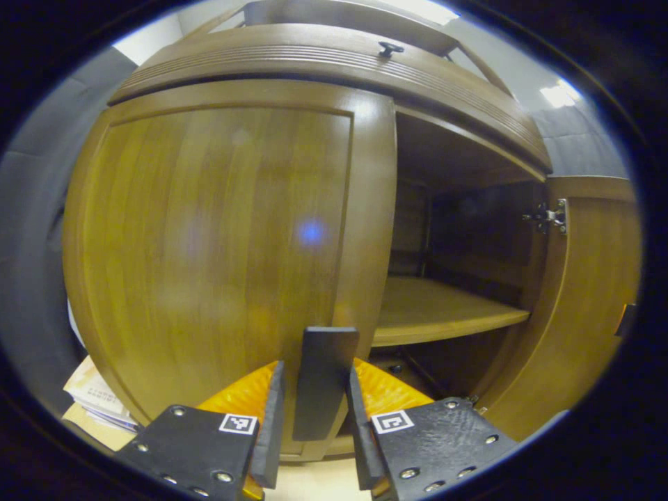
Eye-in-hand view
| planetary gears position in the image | No planetary gears in this image |
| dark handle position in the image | x=321, y=379 |
